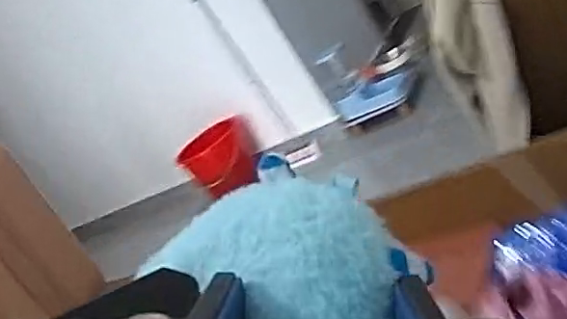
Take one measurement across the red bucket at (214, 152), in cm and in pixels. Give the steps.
Real size ≈ 33.1 cm
Edges: (193, 181), (254, 137)
Size in pixels = √((254 - 193)² + (181 - 137)²) = 75 px
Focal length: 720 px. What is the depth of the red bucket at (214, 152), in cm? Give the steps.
Distance = focal length · real size / size in pixels = 720 · 33.1 / 75 = 317.8 cm
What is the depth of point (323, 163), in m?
2.939
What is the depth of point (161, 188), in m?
3.545
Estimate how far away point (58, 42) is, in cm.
327.4
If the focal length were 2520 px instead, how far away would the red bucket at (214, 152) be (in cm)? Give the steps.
Distance = focal length · real size / size in pixels = 2520 · 33.1 / 75 = 1112.2 cm
